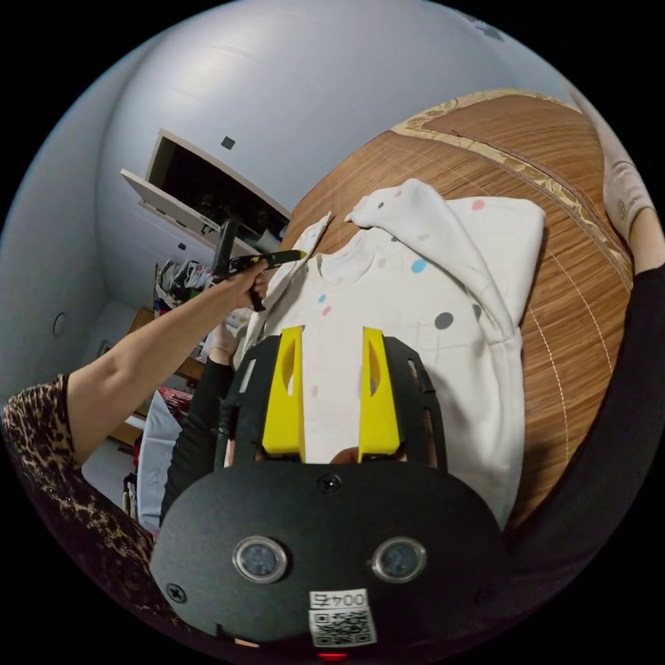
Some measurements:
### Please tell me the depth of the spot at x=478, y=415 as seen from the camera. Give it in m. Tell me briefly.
0.15 m from the camera.

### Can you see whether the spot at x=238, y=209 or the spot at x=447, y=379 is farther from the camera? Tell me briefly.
That would be the spot at x=238, y=209.

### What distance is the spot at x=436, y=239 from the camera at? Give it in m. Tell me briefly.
I'd say 0.21 m.

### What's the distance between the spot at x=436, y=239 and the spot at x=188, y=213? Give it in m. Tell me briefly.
Around 2.14 m, point to point.

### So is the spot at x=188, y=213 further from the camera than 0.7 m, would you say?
yes

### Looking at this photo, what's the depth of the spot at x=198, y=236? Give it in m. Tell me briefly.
Maybe 2.11 m.

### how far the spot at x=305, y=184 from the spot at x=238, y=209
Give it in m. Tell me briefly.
1.94 m

